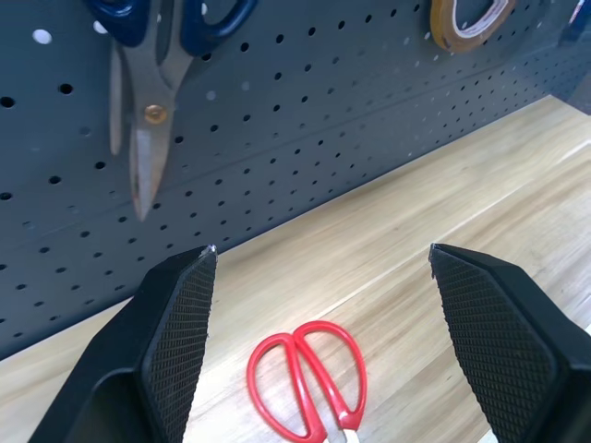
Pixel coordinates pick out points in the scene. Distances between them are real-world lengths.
The estimated distance from the spot at pixel (440, 129) to the spot at pixel (310, 209) is 187 millimeters.
The photo places the spot at pixel (266, 95) at a depth of 238 millimeters.
The scene depth at the spot at pixel (310, 209) is 383 millimeters.
The distance between the camera and the spot at pixel (259, 390) comes out to 268 millimeters.
The spot at pixel (495, 401) sits 74 millimeters from the camera.
